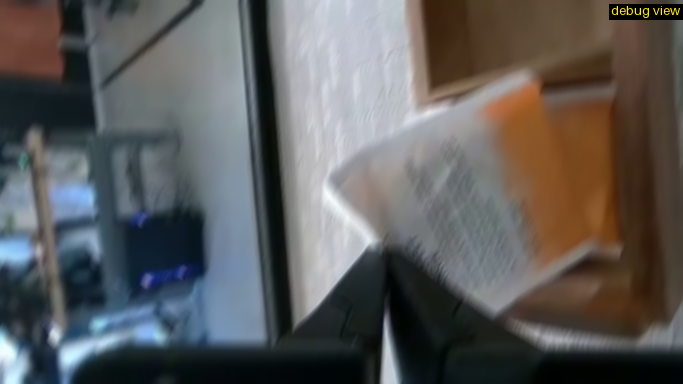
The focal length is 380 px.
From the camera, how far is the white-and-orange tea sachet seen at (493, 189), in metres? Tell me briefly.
Close to 0.11 m.
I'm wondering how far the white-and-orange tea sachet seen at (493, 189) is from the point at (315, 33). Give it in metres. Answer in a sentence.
I get 0.21 m.
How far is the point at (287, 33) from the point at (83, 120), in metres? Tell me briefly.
Somewhere around 3.99 m.
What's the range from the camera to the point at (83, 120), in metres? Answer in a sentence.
It's 3.53 m away.
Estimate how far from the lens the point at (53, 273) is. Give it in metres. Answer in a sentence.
The camera is 2.24 m from the point at (53, 273).
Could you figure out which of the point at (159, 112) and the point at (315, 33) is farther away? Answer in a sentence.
It would be the point at (159, 112).
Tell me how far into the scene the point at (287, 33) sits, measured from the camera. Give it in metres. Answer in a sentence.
I'd estimate 0.30 m.
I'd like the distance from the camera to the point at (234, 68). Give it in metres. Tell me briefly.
Estimated at 2.10 m.
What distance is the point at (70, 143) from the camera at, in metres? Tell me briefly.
2.56 m, roughly.
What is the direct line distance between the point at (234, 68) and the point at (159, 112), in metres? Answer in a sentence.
They're about 1.24 m apart.
